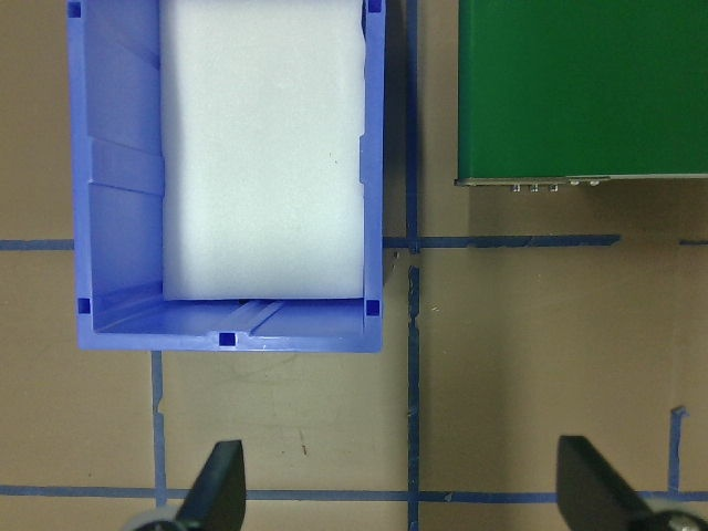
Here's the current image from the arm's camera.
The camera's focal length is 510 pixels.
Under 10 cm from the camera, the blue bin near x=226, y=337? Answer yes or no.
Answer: No.
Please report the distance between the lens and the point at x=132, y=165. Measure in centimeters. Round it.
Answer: 38 cm.
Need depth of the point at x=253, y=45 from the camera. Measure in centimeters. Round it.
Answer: 43 cm.
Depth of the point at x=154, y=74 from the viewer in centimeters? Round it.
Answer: 42 cm.
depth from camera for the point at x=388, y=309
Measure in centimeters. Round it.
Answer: 46 cm.
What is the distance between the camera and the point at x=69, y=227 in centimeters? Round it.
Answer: 47 cm.
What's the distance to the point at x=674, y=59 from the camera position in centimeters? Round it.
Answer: 37 cm.
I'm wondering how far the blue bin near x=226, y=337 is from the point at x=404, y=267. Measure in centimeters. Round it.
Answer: 19 cm.
